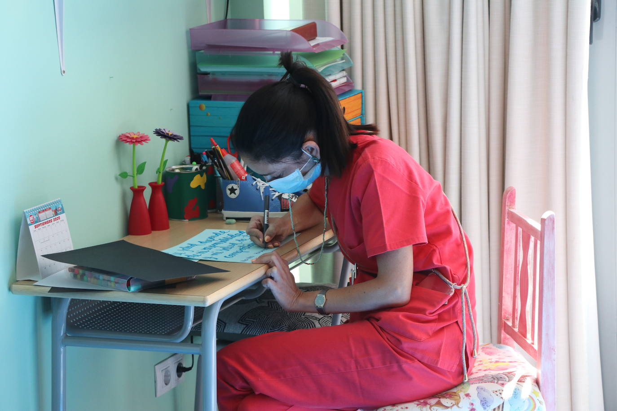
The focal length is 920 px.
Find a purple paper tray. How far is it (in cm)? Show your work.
Location: (262, 36)
Endpoints: (191, 36), (346, 38)
Size in the image = √((346 - 191)² + (38 - 36)²) = 155 px
Physical size ≈ 34.4 cm
Distance from the camera = focal length × physical size / size in the image = 920 × 34.4 / 155 = 204.2 cm
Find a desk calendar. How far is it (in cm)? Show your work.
Location: (42, 240)
Endpoints: (31, 279), (54, 199)
Size in the image = √((54 - 31)² + (279 - 199)²) = 83 px
Physical size ≈ 13.8 cm
Distance from the camera = focal length × physical size / size in the image = 920 × 13.8 / 83 = 153.0 cm
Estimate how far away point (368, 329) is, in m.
1.533
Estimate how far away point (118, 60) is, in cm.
176.9
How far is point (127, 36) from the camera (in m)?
1.800
